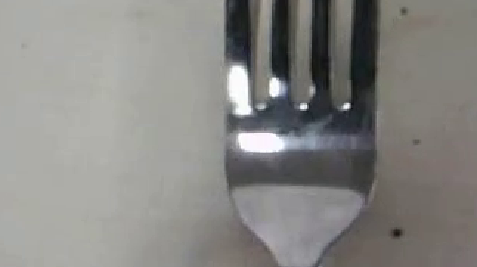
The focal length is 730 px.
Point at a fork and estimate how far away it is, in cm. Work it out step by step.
Position in the image: (300, 157)
Endpoints: (232, 197), (368, 197)
Span in the image = 368 - 232 = 136 px
True span: about 2.1 cm
Distance = focal length * true span / span in the image = 730 * 2.1 / 136 = 11.3 cm
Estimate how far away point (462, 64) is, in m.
0.120
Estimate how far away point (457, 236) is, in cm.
12.3
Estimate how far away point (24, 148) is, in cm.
12.7
